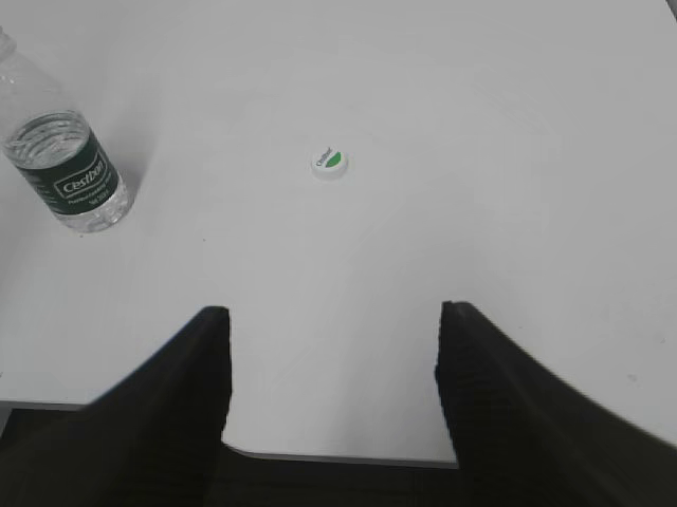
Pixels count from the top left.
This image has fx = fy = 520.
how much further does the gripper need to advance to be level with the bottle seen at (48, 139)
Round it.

About 25 centimeters.

